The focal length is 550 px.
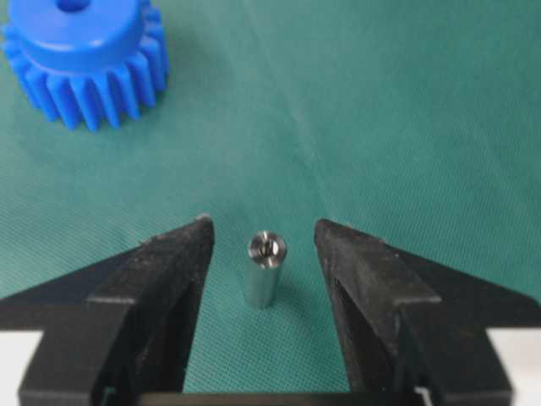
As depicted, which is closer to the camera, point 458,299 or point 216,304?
point 458,299

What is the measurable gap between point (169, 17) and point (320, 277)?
0.150m

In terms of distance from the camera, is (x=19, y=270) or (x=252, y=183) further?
(x=252, y=183)

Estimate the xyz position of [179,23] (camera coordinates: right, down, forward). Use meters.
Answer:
(-0.043, -0.092, 0.269)

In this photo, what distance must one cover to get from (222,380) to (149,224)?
6.8 cm

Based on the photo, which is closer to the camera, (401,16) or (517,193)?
(517,193)

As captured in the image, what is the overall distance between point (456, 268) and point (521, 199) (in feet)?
0.154

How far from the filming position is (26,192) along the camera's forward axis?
22.3cm

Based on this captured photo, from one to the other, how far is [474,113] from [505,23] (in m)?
0.065

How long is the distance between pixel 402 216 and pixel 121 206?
0.381 ft

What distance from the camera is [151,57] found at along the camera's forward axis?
0.227 metres

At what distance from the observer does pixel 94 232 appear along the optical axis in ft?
0.713

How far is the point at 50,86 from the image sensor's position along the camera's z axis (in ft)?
0.702

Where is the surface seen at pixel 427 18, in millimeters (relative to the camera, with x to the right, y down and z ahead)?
(82, -99, 282)

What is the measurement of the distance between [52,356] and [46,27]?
0.170 meters

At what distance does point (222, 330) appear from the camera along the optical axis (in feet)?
0.670

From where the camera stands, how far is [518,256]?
0.739ft

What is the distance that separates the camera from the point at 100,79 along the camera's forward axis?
216 millimetres

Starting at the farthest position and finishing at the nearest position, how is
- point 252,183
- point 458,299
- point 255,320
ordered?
1. point 252,183
2. point 255,320
3. point 458,299

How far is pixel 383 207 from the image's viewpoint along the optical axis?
23.1cm

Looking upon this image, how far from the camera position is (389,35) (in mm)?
275

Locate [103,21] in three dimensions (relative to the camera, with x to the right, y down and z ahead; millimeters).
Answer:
(-63, -73, 210)

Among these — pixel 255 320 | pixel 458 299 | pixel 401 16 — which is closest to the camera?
pixel 458 299
